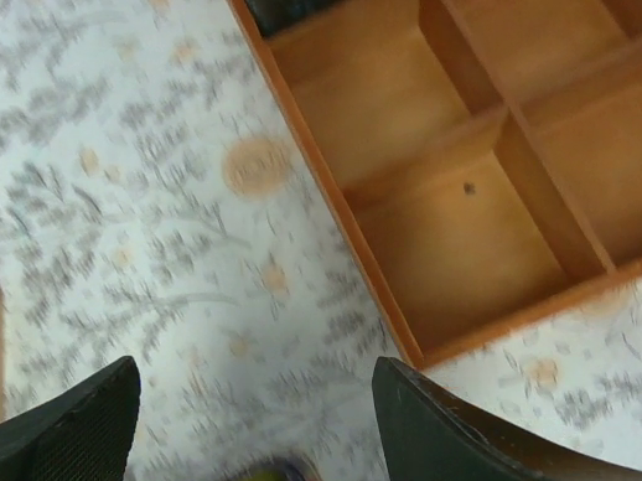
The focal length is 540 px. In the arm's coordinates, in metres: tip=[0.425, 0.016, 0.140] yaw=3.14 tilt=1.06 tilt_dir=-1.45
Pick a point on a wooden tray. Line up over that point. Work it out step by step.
Wooden tray: pixel (593, 93)
Going straight down, the gripper lands at: (319, 383)
Error right in the image ≈ 0.137 m
Error up in the image ≈ 0.132 m
Image right, in the arm's axes = (cos(yaw), sin(yaw)) = (cos(3.14), sin(3.14)) = (-1.000, 0.002)
Image up, in the arm's axes = (-sin(yaw), cos(yaw)) = (-0.002, -1.000)
Move = error right × image right + error up × image up = 0.137 × (-1.000, 0.002) + 0.132 × (-0.002, -1.000) = (-0.137, -0.132) m
Goal = tip + move = (0.425, 0.016) + (-0.137, -0.132) = (0.288, -0.116) m
Distance to move = √((-0.137)² + (-0.132)²) = 0.190 m
Lined up before the move (within 0.02 m)? 0.190 ≥ 0.02, so no
